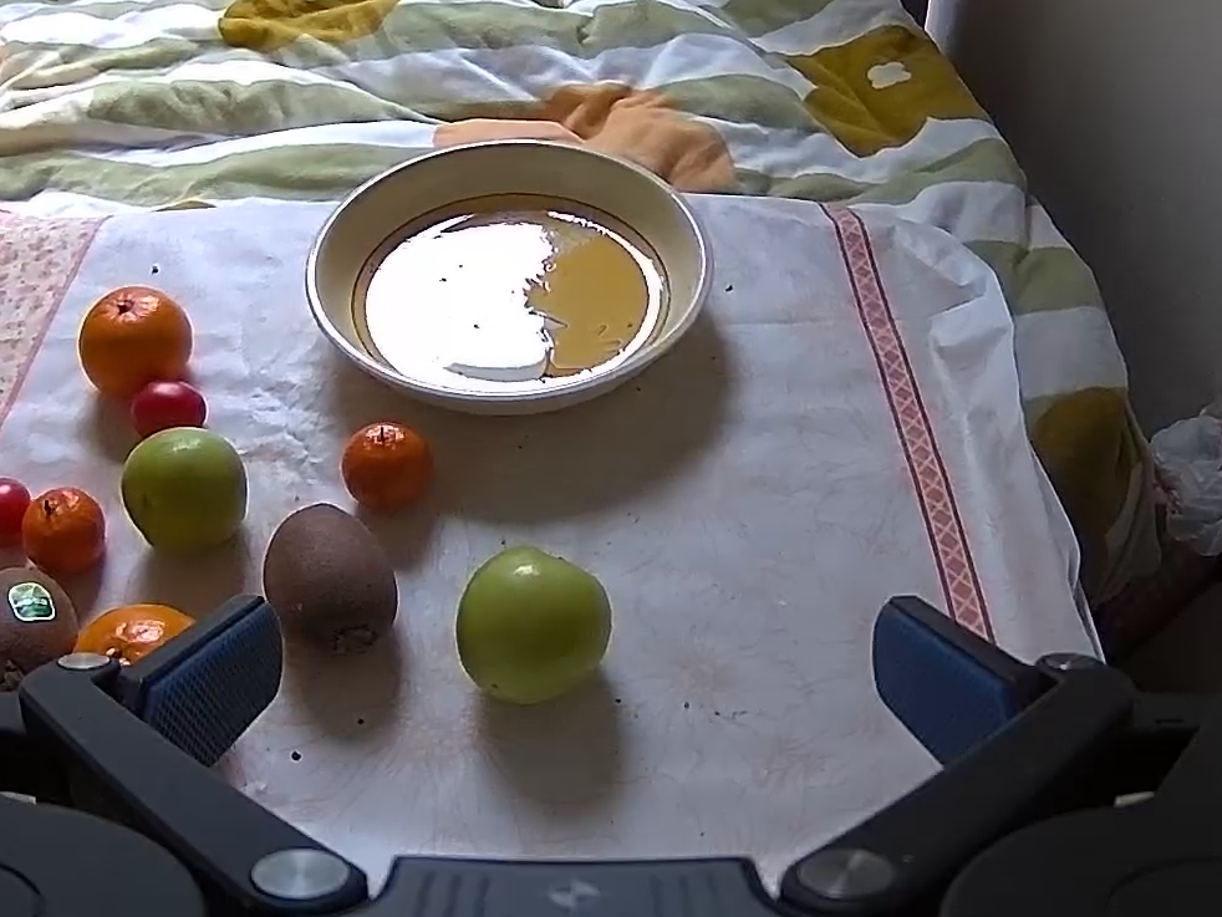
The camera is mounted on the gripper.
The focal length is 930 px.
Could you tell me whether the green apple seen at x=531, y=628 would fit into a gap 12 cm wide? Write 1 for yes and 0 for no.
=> 1
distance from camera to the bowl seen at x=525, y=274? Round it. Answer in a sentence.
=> The distance between the lens and the bowl seen at x=525, y=274 is 47 cm.
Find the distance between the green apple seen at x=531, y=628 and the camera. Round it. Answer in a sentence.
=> In camera coordinates, the green apple seen at x=531, y=628 has a depth of 30 cm.
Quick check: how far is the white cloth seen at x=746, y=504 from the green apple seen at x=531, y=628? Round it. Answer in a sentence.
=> The white cloth seen at x=746, y=504 and the green apple seen at x=531, y=628 sit about 13 cm from each other.
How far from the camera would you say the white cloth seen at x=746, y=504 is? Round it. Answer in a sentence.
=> Measured from the camera, the white cloth seen at x=746, y=504 is 38 cm away.
